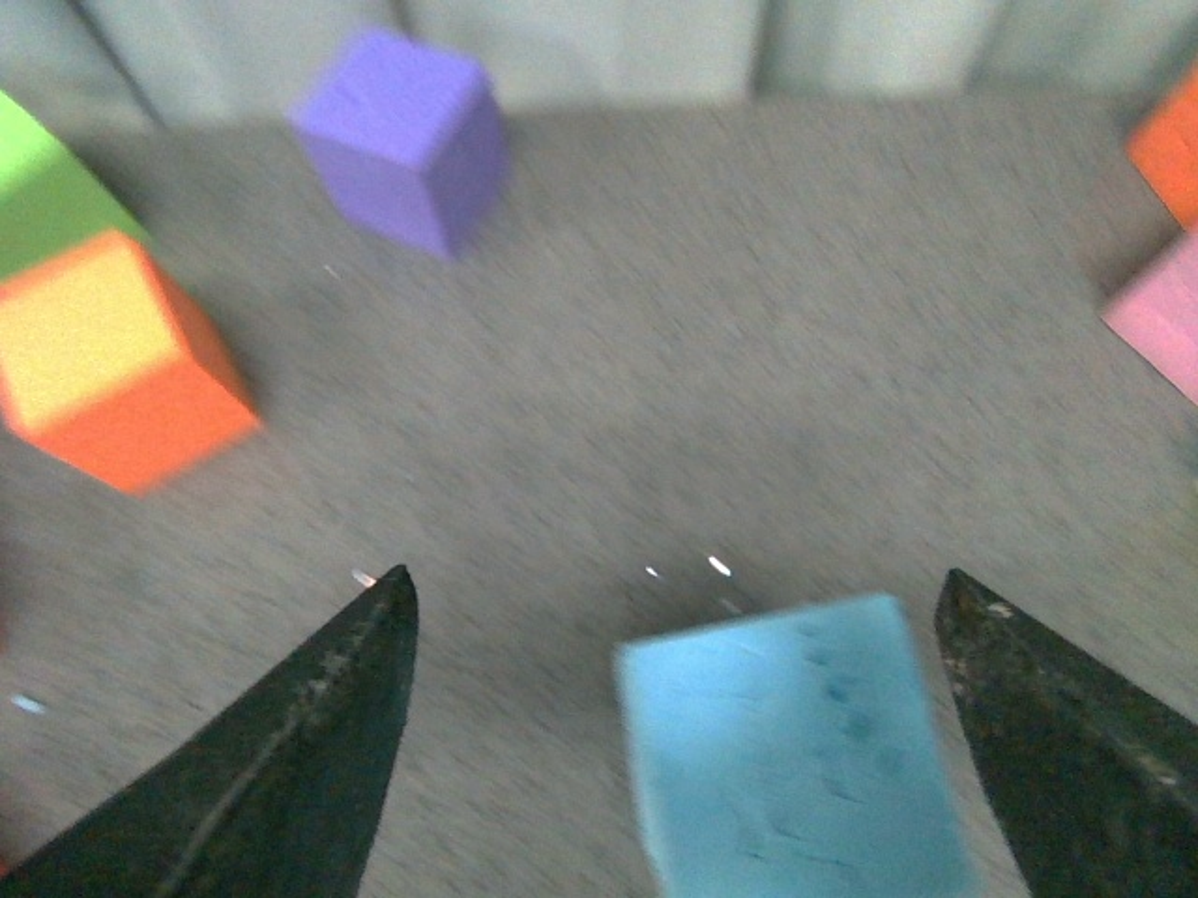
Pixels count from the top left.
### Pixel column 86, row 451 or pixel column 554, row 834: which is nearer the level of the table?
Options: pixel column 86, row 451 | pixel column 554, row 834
pixel column 554, row 834

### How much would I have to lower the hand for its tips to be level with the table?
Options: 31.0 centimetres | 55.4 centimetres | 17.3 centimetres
17.3 centimetres

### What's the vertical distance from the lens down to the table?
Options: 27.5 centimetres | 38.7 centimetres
27.5 centimetres

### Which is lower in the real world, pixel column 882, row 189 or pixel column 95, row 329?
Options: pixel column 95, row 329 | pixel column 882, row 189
pixel column 882, row 189

